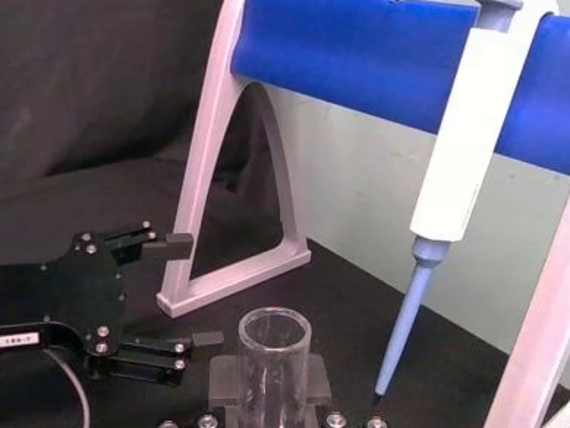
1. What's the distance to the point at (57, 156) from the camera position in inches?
28.5
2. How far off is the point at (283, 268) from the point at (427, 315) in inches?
5.4
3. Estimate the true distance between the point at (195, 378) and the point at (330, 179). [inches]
25.2
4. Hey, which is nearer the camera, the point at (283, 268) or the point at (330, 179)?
point at (283, 268)
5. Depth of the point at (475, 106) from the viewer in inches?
10.8
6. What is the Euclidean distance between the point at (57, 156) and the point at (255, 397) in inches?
26.1
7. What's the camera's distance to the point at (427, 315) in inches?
20.9
